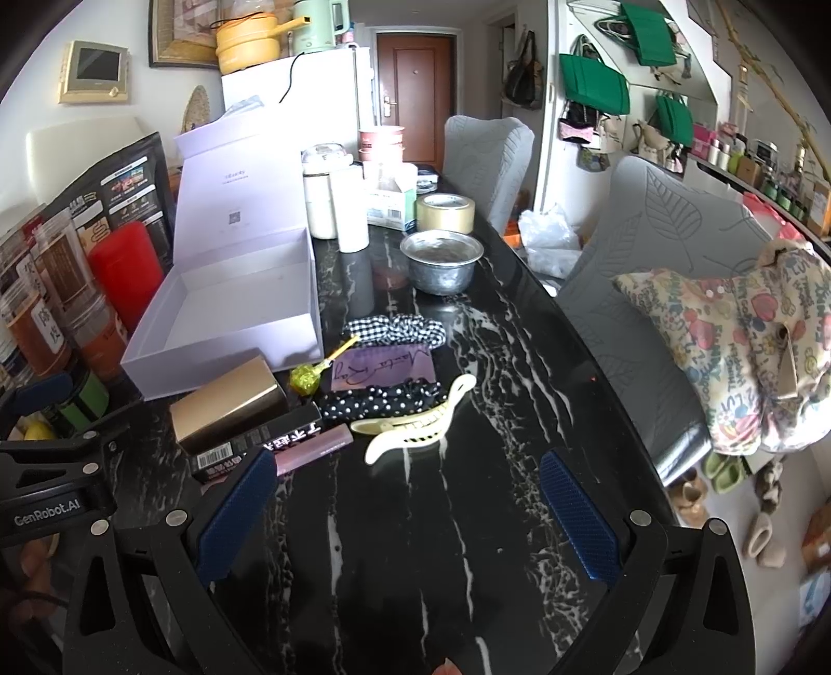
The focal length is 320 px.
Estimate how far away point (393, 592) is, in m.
0.162
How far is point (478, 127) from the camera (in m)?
0.703
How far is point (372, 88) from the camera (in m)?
0.787
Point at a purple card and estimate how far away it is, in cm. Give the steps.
Pixel: (364, 366)
Edge pixels: (331, 370), (432, 361)
Apparent size = √((432 − 331)² + (370 − 361)²) = 101 px
True size ≈ 9.0 cm
Depth = focal length × true size / apparent size = 320 × 9.0 / 101 = 28.5 cm
